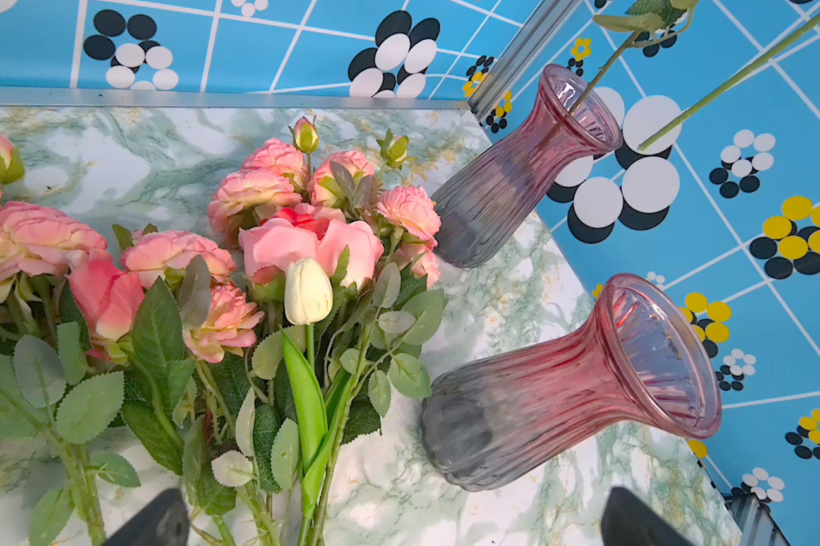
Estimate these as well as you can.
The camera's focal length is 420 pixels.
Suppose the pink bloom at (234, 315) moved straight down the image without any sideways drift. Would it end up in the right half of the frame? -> No
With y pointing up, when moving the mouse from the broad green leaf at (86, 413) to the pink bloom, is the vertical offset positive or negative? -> Positive
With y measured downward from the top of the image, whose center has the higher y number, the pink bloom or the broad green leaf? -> The broad green leaf
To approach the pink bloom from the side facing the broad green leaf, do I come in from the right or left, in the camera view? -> Left
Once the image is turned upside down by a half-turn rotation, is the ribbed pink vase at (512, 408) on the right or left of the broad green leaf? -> Left
